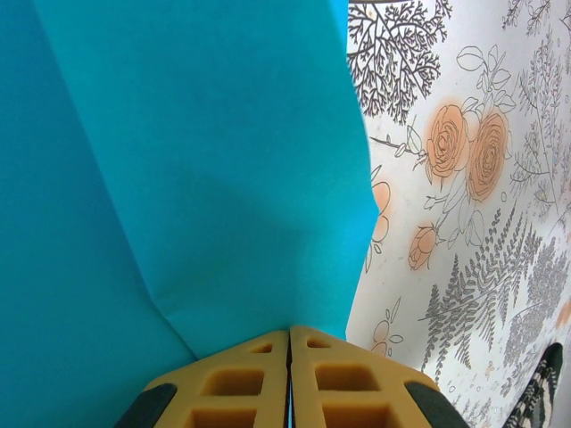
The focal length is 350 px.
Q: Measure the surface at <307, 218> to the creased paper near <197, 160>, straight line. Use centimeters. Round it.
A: 3
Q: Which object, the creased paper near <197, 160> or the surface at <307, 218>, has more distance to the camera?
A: surface at <307, 218>
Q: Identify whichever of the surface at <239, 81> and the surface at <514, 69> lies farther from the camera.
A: surface at <514, 69>
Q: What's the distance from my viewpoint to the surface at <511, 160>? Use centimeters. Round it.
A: 17
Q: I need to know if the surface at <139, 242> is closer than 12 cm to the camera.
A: Yes.
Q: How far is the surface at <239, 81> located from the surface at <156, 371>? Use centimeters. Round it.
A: 6
